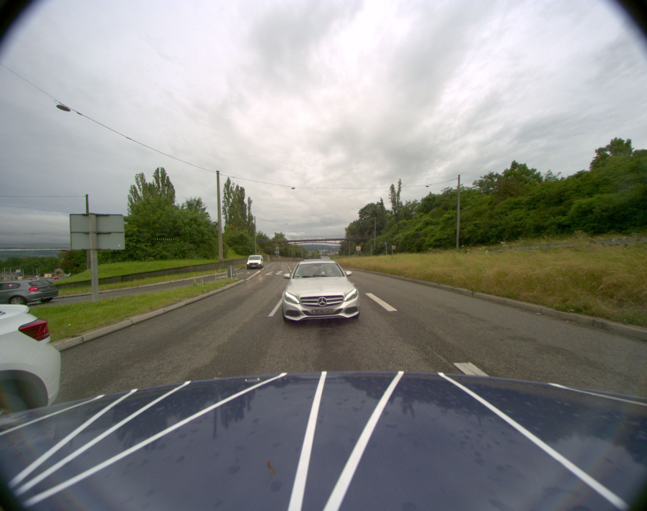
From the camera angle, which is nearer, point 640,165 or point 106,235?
point 106,235

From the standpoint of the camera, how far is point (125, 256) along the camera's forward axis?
1009 inches

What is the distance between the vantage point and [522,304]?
6.20 meters

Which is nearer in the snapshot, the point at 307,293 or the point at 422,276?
the point at 307,293

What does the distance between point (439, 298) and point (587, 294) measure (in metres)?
3.57

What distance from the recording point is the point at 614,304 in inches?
193

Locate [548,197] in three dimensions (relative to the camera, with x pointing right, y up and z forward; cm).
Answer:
(2468, 664, 2508)

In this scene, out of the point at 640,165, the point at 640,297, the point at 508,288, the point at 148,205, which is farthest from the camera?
the point at 148,205

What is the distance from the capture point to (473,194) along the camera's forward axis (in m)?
47.8

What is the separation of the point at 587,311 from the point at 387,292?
18.4 feet

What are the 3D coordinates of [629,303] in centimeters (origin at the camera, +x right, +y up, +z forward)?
(636, -93, 474)

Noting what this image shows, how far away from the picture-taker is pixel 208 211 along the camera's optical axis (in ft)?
110

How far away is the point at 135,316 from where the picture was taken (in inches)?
256

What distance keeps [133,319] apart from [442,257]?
54.8 feet

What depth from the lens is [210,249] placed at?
31.4m

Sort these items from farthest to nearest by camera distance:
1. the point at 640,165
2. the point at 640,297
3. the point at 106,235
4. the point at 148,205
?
the point at 148,205, the point at 640,165, the point at 106,235, the point at 640,297

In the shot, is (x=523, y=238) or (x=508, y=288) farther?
(x=523, y=238)

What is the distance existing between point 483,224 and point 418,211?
156 ft

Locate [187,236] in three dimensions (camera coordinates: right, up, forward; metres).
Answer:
(-17.26, 2.66, 28.62)

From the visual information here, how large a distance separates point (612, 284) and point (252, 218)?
243ft

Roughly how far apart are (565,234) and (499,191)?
15.0 meters

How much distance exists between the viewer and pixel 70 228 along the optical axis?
9.39 metres

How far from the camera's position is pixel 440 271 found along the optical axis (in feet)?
35.6
